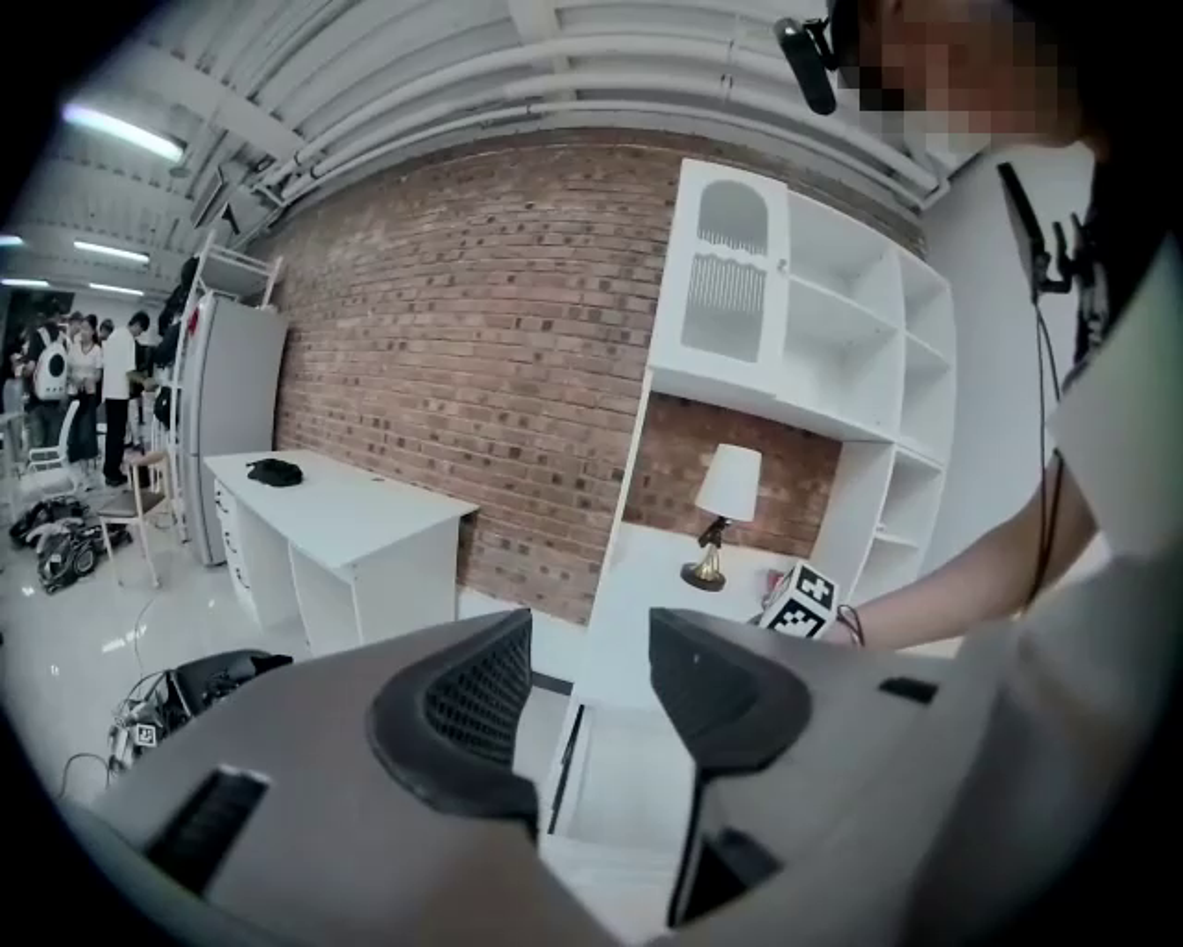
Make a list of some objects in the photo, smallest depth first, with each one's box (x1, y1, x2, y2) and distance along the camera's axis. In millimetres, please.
- black and white marker cube: [760, 562, 839, 638], 241 mm
- white table lamp: [680, 444, 762, 592], 652 mm

